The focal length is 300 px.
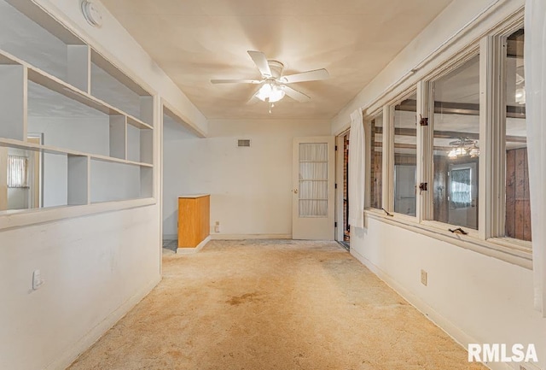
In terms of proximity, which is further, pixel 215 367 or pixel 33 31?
pixel 33 31

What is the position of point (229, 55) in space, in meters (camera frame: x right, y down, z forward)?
(-0.42, -1.28, 2.94)

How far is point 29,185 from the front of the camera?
17.5 ft

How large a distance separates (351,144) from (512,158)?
2512 mm

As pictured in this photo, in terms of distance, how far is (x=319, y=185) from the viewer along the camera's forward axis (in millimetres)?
5789

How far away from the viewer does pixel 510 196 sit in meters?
1.75

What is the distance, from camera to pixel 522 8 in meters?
1.53

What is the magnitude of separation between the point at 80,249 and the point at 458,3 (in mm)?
3002

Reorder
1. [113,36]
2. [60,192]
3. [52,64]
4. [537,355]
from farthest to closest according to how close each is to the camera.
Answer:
1. [60,192]
2. [52,64]
3. [113,36]
4. [537,355]

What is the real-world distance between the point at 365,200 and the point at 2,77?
3840mm

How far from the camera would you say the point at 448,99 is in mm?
2438

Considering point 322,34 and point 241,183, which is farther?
point 241,183

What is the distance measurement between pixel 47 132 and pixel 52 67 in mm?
2993

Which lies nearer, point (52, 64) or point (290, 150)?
point (52, 64)

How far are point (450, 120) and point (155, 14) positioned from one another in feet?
8.07

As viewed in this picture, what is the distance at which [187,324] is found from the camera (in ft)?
7.56

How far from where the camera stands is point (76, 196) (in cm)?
204

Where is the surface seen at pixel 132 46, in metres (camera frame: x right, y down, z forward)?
(-1.24, -1.22, 2.62)

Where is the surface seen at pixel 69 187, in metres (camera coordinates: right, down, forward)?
(-1.40, 0.02, 2.06)

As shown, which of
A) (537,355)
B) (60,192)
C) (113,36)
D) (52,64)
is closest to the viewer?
(537,355)

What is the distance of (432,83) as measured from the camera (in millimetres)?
2570

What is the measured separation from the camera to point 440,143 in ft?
8.25

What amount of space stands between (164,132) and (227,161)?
1.34 metres
